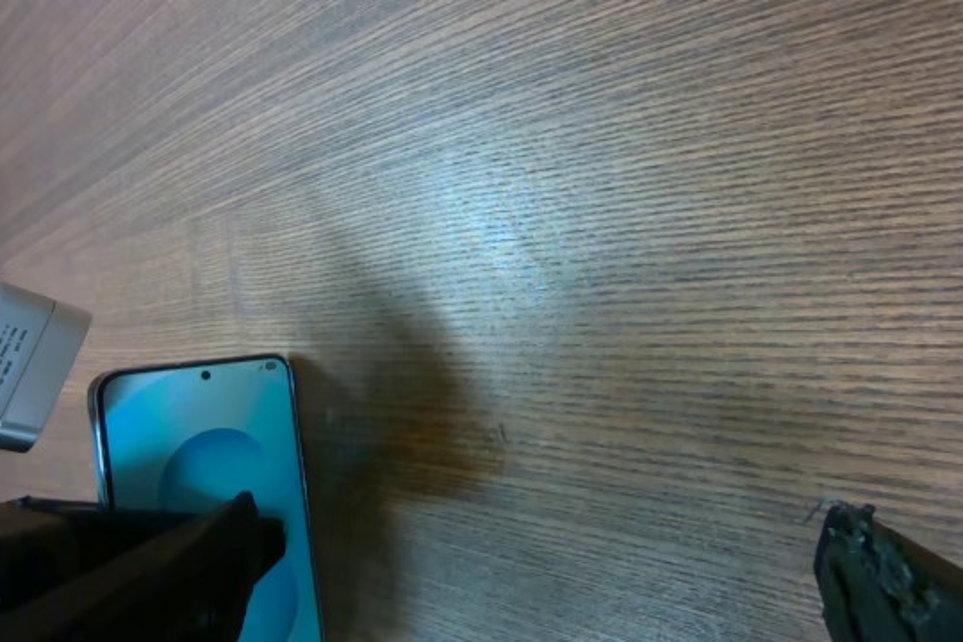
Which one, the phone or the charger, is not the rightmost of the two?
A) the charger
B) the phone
A

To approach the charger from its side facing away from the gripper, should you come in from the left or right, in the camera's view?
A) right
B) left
B

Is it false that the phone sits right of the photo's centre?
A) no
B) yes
B

